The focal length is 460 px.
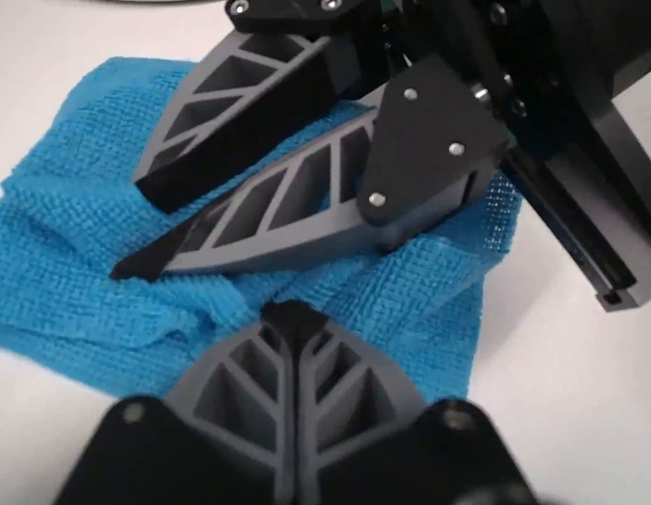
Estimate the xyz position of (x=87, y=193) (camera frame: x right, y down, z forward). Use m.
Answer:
(-0.063, -0.015, 0.115)

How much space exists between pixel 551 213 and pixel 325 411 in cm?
6.6

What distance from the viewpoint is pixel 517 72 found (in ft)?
0.30

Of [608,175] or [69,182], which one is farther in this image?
[69,182]

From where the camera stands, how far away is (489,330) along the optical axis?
0.449ft

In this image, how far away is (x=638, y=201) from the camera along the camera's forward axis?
8.3cm

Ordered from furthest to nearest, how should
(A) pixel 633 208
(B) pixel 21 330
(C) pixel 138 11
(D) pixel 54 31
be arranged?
(C) pixel 138 11 > (D) pixel 54 31 > (B) pixel 21 330 > (A) pixel 633 208

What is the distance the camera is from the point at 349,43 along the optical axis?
0.367ft

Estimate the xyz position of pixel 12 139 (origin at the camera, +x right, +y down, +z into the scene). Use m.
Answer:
(-0.111, -0.038, 0.144)

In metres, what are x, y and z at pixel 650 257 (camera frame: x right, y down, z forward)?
(0.064, 0.002, 0.086)

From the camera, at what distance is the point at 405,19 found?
4.26 inches

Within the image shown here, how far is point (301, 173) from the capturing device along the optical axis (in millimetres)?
105

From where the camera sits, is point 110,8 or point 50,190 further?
point 110,8

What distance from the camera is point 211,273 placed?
0.11 metres

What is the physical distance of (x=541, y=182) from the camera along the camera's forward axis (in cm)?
10.1

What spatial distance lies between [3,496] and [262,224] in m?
0.08

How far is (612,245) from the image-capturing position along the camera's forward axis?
0.09 m

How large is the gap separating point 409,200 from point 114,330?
0.271 feet

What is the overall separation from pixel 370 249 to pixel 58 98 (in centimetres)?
13.8

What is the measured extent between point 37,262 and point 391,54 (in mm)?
114

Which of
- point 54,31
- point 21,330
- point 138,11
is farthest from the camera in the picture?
point 138,11

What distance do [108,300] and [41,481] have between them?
0.04m
